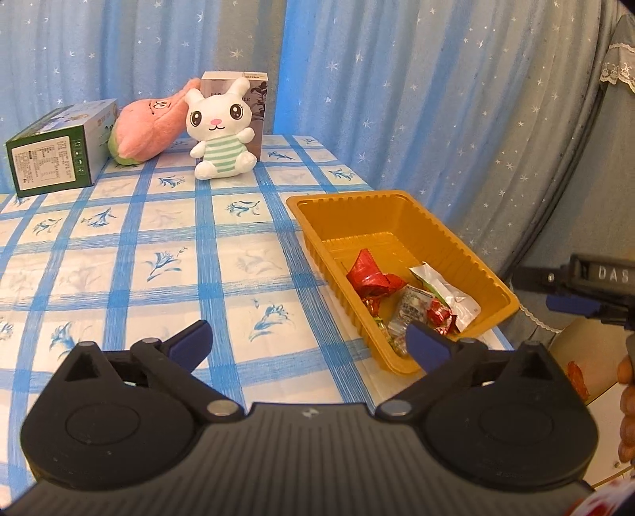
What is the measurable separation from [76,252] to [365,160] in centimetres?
81.1

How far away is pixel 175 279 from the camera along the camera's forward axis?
343 millimetres

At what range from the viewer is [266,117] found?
2.547 feet

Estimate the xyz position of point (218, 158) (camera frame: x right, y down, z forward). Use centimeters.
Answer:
(-16.7, -17.0, 51.0)

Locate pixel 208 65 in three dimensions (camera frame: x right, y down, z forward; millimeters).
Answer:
(-277, -506, 662)

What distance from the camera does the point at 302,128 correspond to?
835mm

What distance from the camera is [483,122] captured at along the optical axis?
0.826m

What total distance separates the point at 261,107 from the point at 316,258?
363 mm

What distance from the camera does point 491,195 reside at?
41.02 inches

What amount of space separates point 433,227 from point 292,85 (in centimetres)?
59.6

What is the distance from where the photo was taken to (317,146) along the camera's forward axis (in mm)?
774

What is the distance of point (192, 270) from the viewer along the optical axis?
1.185ft

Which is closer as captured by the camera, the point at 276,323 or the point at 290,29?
the point at 276,323

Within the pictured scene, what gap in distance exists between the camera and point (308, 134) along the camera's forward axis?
0.844 meters

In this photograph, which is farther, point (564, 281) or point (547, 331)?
point (547, 331)

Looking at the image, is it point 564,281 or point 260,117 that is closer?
point 564,281

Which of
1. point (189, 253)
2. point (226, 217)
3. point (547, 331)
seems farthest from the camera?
point (547, 331)

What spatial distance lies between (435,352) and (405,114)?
830 millimetres

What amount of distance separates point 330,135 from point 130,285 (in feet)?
2.331

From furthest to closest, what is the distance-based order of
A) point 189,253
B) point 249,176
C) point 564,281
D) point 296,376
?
1. point 249,176
2. point 189,253
3. point 296,376
4. point 564,281

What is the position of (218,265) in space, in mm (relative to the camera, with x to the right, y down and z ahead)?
(-120, 18, 376)

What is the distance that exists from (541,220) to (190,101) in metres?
1.323

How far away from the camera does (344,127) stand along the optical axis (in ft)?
2.688
